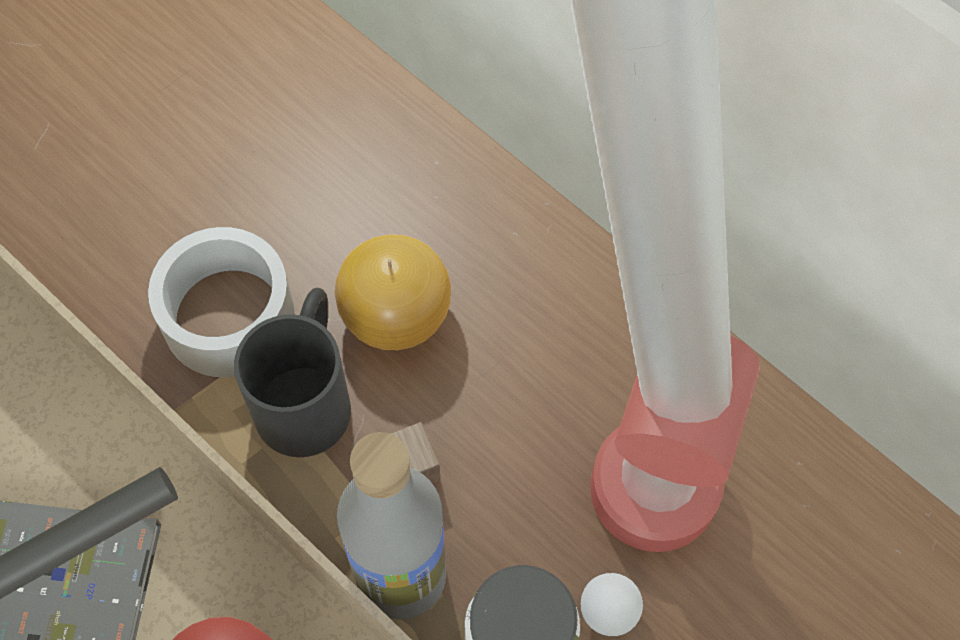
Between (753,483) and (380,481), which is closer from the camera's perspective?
(380,481)

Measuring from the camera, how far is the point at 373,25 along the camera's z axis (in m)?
1.344

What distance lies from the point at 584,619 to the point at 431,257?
264mm

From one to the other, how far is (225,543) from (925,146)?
1.738 ft

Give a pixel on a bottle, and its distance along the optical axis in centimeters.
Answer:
(392, 528), 71.9 centimeters

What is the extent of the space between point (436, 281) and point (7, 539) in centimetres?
33.1

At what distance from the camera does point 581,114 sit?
3.799ft

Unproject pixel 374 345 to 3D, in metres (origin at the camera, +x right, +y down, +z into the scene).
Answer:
(-0.073, 0.018, 0.920)

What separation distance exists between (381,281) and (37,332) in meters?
0.261

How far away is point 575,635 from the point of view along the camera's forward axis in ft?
2.459

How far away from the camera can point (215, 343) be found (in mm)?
899

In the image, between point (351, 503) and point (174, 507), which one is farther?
point (174, 507)

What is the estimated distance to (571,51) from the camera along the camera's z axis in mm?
1097

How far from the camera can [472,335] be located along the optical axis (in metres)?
0.957

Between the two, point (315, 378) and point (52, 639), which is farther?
point (315, 378)

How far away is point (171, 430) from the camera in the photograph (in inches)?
34.87

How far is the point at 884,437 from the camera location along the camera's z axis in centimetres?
116.1

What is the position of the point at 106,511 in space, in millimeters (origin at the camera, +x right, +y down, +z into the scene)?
(-211, 108, 750)
